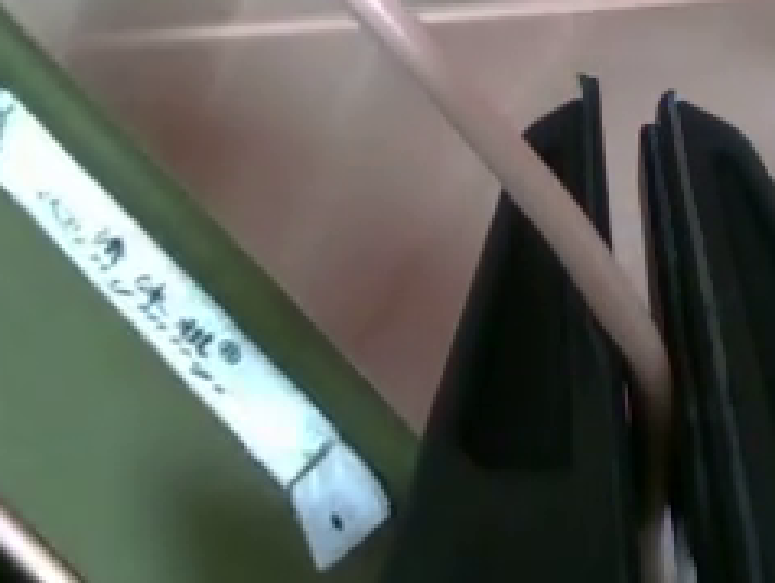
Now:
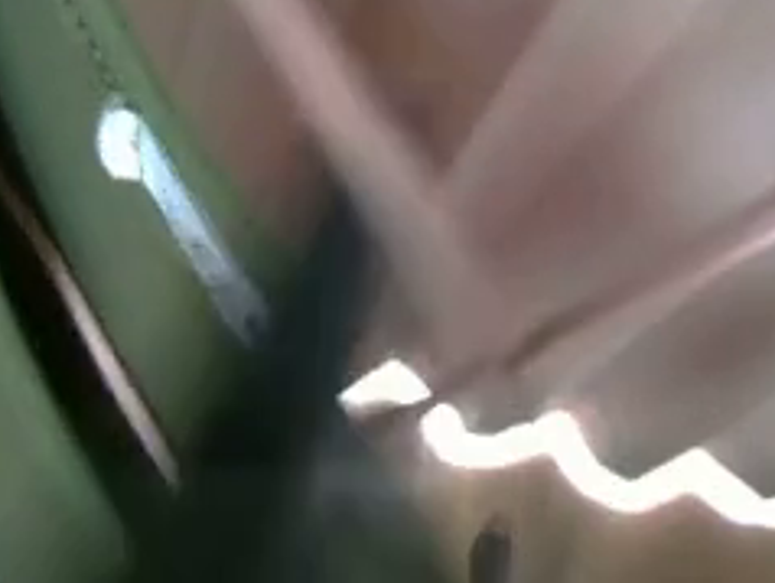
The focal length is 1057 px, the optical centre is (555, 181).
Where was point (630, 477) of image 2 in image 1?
out of view
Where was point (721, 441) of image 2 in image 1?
out of view
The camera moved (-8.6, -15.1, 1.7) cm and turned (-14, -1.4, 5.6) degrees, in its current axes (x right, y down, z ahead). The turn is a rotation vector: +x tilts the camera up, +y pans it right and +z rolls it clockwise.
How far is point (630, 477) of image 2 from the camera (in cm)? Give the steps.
Same point in image 1: out of view, so can't triangulate
Estimated depth ≈ 119.6 cm
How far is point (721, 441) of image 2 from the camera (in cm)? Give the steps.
Same point in image 1: out of view, so can't triangulate
Estimated depth ≈ 111.4 cm
